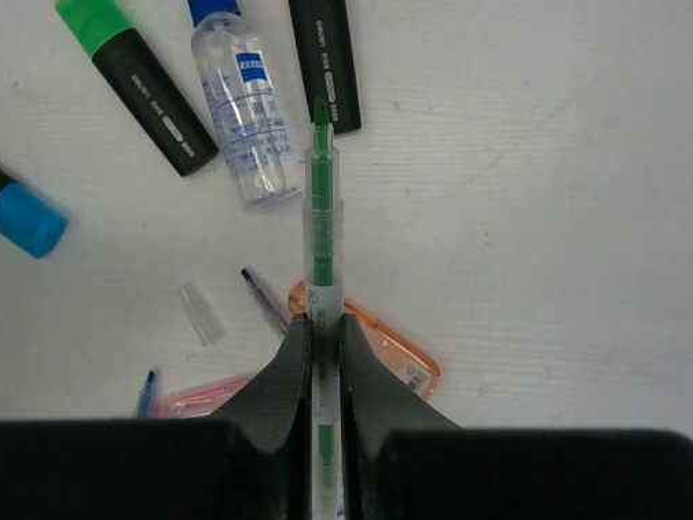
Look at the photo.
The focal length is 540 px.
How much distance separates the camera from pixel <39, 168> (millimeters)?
Roughly 278 millimeters from the viewpoint.
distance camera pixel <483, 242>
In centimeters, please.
The camera is 27 centimeters from pixel <483, 242>.
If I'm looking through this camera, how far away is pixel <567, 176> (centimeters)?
It's 27 centimeters away.
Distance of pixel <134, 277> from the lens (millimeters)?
281 millimeters, roughly.
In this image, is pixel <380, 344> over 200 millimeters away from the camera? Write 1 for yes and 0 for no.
1
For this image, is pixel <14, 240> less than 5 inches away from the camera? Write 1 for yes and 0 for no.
0
